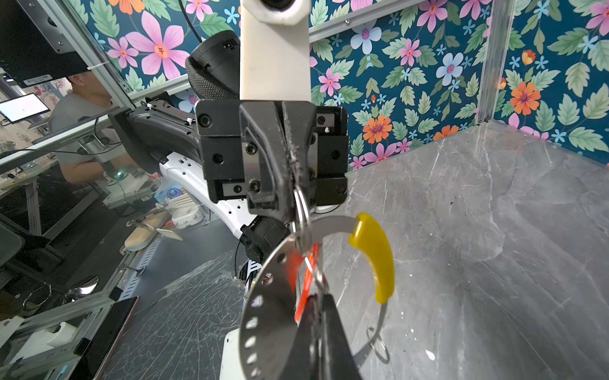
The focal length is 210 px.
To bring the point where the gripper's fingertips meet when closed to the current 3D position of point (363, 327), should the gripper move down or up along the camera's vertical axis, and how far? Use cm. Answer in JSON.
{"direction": "down", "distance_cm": 18.3}

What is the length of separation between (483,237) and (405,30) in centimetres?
53.6

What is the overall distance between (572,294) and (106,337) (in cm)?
89.9

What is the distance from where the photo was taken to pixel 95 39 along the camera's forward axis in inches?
19.23

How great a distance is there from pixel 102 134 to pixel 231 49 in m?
0.71

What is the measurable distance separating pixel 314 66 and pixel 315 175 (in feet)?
1.78

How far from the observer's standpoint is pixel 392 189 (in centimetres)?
59.8

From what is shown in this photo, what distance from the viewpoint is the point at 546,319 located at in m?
0.31

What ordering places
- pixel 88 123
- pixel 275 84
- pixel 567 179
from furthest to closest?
1. pixel 88 123
2. pixel 567 179
3. pixel 275 84

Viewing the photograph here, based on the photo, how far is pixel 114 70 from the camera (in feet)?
1.69

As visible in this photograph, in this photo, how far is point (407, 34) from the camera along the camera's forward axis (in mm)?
602

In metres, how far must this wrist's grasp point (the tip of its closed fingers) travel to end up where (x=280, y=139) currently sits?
0.07

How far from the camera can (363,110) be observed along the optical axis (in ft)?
2.27

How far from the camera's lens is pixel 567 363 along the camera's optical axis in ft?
0.90

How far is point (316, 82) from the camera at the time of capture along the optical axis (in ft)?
2.05

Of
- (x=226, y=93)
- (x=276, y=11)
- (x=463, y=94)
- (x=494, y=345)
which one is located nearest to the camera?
(x=276, y=11)

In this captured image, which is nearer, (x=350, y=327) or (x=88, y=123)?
(x=350, y=327)

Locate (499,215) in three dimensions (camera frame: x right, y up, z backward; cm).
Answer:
(37.8, -6.4, -45.2)

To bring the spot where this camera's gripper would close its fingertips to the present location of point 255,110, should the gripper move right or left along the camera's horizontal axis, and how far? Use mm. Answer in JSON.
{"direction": "left", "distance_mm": 34}

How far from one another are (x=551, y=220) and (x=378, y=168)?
0.39 metres

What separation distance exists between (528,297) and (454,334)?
132mm

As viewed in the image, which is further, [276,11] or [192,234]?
[192,234]

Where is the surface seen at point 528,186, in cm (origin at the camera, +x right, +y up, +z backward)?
(47.2, -0.8, -48.4)

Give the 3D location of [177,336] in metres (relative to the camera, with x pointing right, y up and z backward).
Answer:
(-0.298, -0.301, -0.447)

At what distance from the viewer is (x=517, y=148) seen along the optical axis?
58.1 cm

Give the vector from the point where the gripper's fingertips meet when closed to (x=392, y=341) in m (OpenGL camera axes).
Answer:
(0.117, -0.188, -0.249)

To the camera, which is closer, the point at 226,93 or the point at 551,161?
the point at 226,93
